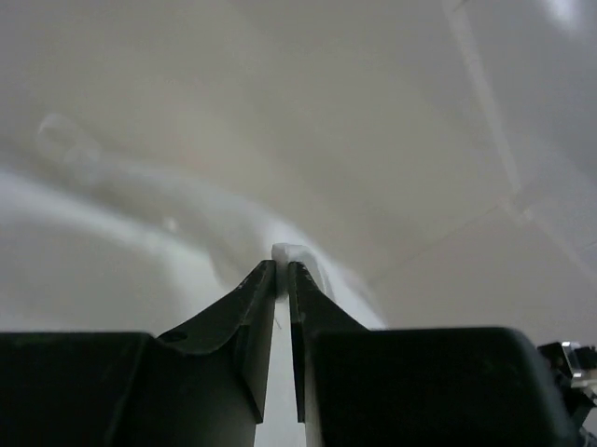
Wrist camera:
Looking through the camera, the spot at (426, 179) is about 72.8 centimetres away.
The range from the camera to the spot at (492, 273) is 83.6 centimetres.
The spot at (309, 217) sits 72.2 centimetres from the camera.
The spot at (257, 256) appears at a camera distance of 77.9 centimetres.
